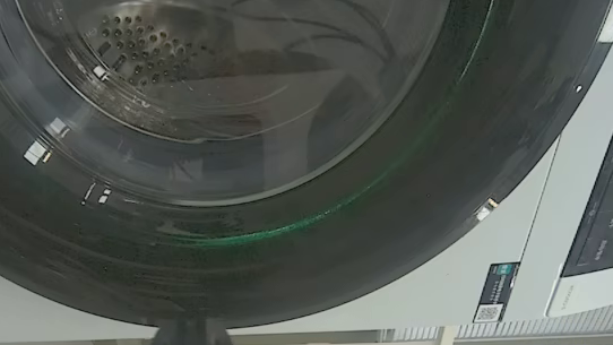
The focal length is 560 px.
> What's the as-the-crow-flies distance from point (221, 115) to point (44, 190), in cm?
About 13.1 cm, straight-line.
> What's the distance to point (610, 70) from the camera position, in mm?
403 mm, roughly.
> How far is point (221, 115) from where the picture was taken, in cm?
That's 38.9 cm.
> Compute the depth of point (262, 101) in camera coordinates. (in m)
Around 0.387 m.
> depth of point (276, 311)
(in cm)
The depth is 40.2 cm.
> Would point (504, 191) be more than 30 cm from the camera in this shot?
Yes.
